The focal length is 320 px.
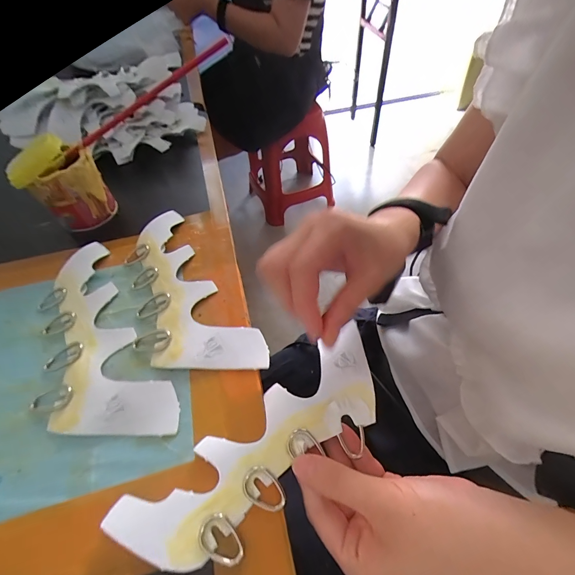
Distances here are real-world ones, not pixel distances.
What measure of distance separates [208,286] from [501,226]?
251 mm

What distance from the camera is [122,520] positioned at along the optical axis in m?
0.200

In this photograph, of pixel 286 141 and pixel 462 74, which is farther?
pixel 462 74

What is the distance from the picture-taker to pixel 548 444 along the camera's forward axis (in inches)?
8.50

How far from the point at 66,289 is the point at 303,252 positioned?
253mm

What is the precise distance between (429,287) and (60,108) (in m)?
0.514

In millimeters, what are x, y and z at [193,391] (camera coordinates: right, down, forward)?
(-72, 80, 249)

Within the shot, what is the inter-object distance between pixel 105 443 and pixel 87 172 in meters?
0.264

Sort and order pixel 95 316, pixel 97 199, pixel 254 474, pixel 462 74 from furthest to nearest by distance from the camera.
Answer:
1. pixel 462 74
2. pixel 97 199
3. pixel 95 316
4. pixel 254 474

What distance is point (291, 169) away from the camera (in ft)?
5.472

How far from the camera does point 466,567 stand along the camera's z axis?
172 mm

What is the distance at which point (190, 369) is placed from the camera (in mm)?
258

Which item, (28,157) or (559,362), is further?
(28,157)

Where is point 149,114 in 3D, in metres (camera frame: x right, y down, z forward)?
(-0.191, -0.242, 0.445)

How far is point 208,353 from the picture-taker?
263 millimetres

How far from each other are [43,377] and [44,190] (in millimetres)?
183

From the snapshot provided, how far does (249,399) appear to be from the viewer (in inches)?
9.55

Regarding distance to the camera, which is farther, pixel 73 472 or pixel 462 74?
pixel 462 74

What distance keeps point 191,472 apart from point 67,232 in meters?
0.297

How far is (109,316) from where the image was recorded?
11.69 inches

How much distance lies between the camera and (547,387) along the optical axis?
0.211 m

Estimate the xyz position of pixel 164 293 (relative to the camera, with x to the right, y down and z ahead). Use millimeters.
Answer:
(-115, 5, 302)

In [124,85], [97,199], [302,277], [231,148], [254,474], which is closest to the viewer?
[302,277]
